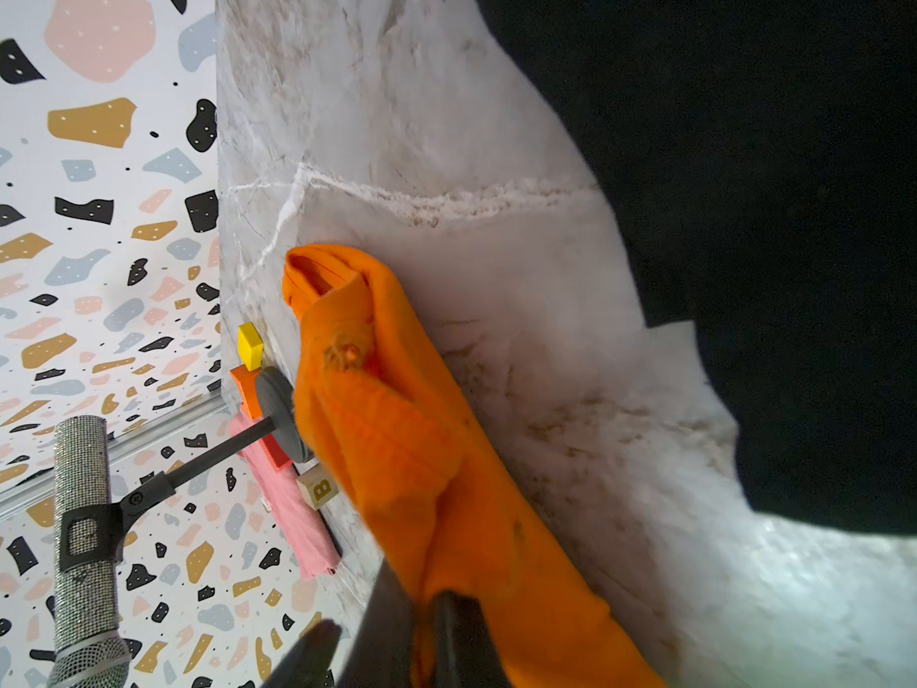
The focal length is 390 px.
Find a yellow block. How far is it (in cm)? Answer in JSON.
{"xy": [251, 347], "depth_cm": 42.4}
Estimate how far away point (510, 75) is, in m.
0.119
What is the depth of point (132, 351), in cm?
53.6
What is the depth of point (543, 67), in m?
0.092
